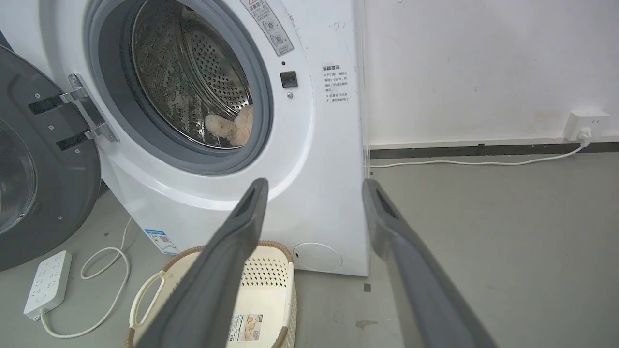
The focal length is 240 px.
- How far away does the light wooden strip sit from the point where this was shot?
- I can't spot any light wooden strip.
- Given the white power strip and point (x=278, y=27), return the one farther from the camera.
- the white power strip
